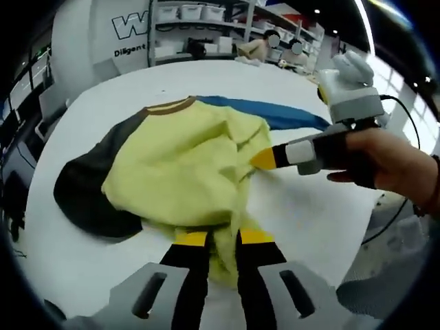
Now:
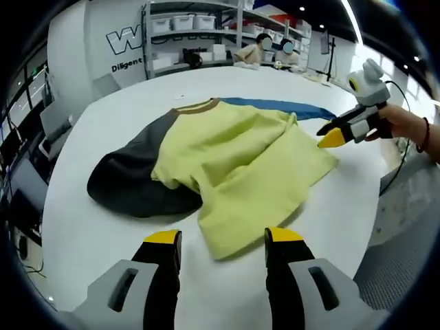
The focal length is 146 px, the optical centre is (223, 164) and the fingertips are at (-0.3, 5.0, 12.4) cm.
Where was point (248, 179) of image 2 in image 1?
[188, 205]
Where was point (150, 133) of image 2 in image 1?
[115, 136]
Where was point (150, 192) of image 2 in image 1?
[100, 208]
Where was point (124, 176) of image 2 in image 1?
[80, 187]
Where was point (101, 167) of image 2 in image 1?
[62, 175]
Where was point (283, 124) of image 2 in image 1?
[250, 134]
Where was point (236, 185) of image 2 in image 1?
[176, 212]
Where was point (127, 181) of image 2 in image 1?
[82, 193]
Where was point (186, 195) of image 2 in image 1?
[129, 217]
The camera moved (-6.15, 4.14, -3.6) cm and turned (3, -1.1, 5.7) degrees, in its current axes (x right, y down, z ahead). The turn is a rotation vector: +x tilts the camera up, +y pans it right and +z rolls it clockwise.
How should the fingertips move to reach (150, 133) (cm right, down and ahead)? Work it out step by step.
Match in image 1: (115, 136)
Lens distortion: too large to triangulate
Depth by eye ≈ 26.5 cm
Right of the camera ≈ -14.6 cm
Down from the camera ≈ -6.3 cm
Offset = (right, down, depth) - fingertips = (-14.6, -6.3, 26.5) - (-0.3, 5.0, 12.4) = (-14.3, -11.3, 14.1) cm
Between the fingers? no
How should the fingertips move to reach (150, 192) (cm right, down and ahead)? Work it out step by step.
Match in image 1: (100, 208)
Lens distortion: too large to triangulate
Depth by eye ≈ 16.6 cm
Right of the camera ≈ -9.2 cm
Down from the camera ≈ 3.5 cm
Offset = (right, down, depth) - fingertips = (-9.2, 3.5, 16.6) - (-0.3, 5.0, 12.4) = (-8.9, -1.5, 4.2) cm
Between the fingers? no
